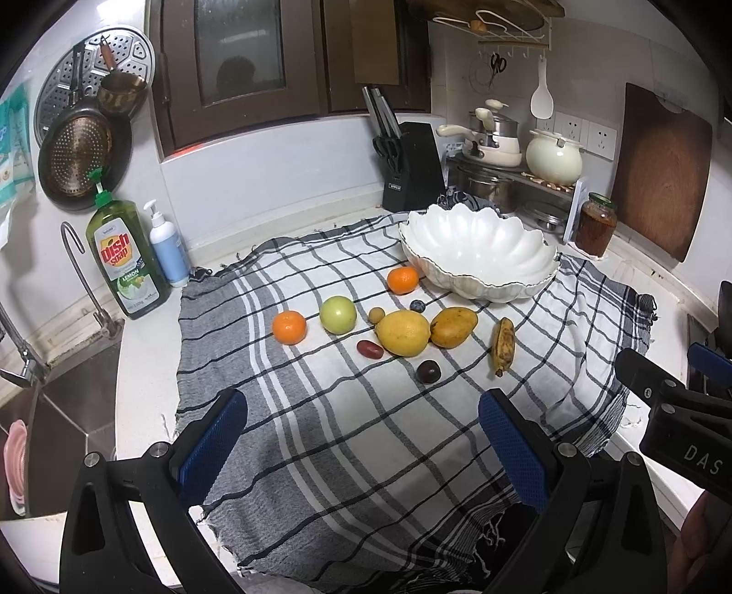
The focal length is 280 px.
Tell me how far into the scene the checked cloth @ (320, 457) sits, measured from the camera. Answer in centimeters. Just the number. 24.6
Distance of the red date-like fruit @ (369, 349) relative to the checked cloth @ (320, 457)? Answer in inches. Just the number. 5.5
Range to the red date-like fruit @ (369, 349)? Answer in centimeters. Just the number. 33.4
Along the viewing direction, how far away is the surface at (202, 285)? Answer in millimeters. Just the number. 471
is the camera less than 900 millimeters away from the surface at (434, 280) yes
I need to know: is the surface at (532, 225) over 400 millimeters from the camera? yes
